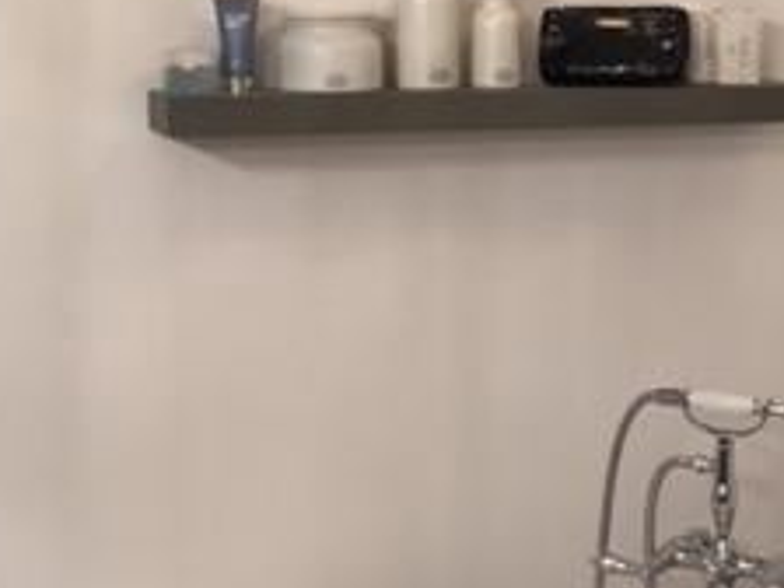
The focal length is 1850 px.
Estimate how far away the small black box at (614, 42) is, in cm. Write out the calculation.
Edge pixels: (536, 47), (692, 47)
True size ≈ 22.8 cm
Apparent size = 692 − 536 = 156 px
Distance = focal length × true size / apparent size = 1850 × 22.8 / 156 = 270.4 cm
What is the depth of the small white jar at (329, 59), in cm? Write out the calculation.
Edge pixels: (273, 54), (386, 54)
True size ≈ 15.5 cm
Apparent size = 386 − 273 = 113 px
Distance = focal length × true size / apparent size = 1850 × 15.5 / 113 = 253.8 cm
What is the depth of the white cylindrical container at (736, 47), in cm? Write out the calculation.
Edge pixels: (738, 9), (739, 86)
True size ≈ 11.7 cm
Apparent size = √((739 − 738)² + (86 − 9)²) = 77 px
Distance = focal length × true size / apparent size = 1850 × 11.7 / 77 = 281.1 cm
